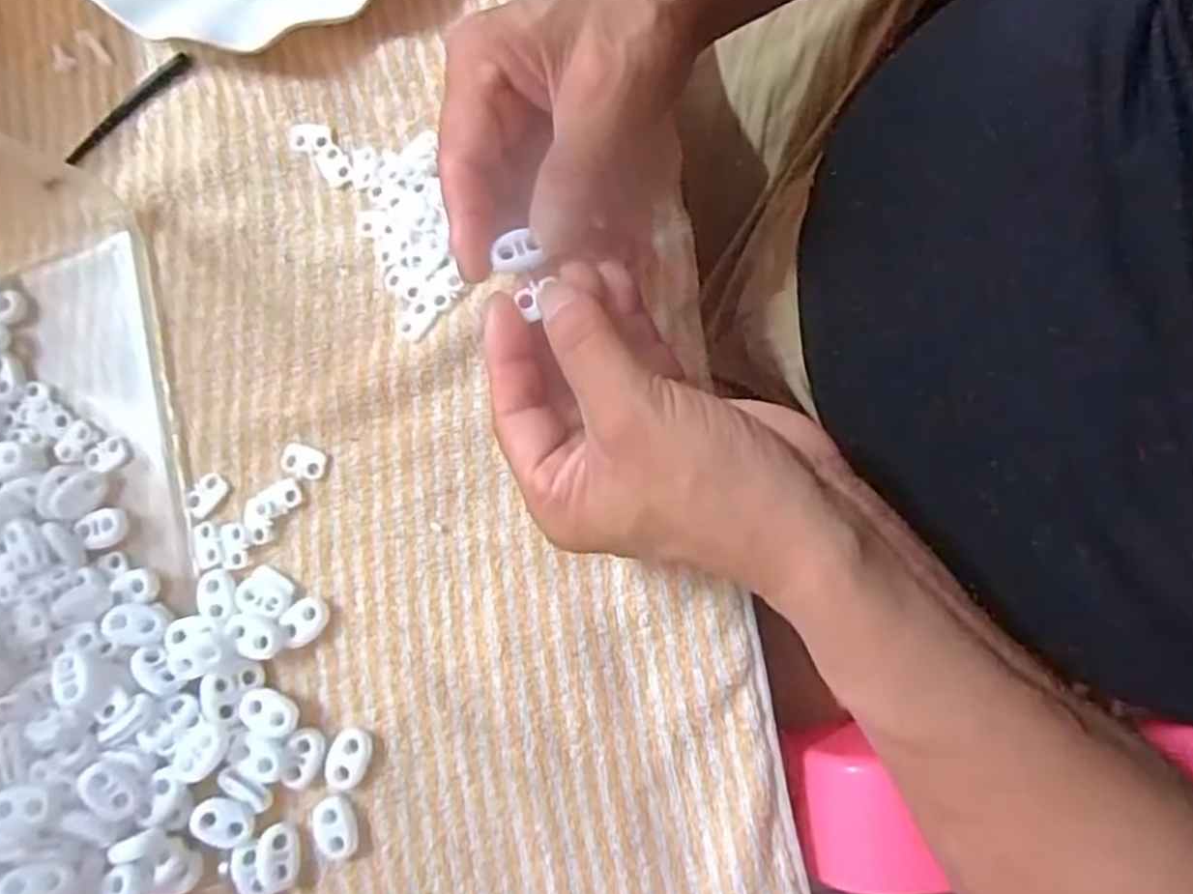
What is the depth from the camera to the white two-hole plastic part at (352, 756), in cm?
29.9
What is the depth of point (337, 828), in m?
0.292
